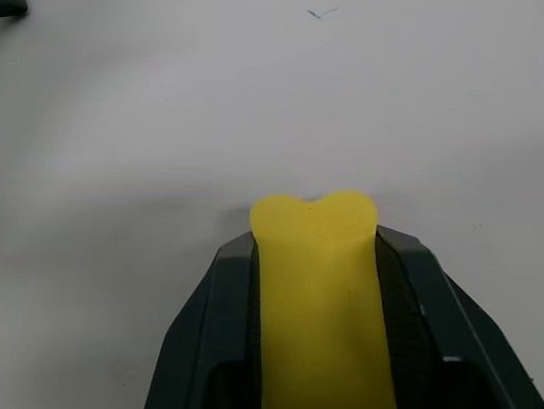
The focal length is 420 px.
**Work out how far the spot at <390, 268> is from the camera's viewpoint. Tell me briefly.**
I'd estimate 80 millimeters.

**Report the depth value at the spot at <443, 350>. Tell me briefly.**
60 millimeters.

**Tell me the distance from the viewpoint to the spot at <203, 317>. Tell me briefly.**
Somewhere near 67 millimeters.

**Need depth of the spot at <441, 341> from the camera. Tell me briefly.**
61 millimeters or so.

**What's the camera depth reading for the spot at <402, 287>? Tell me briefly.**
It's about 71 millimeters away.

**Tell me the distance between the camera and the spot at <418, 274>. Tell me briefly.**
Roughly 71 millimeters.

**How far away from the viewer does the spot at <337, 338> sit? Tell me briefly.**
That's 82 millimeters.

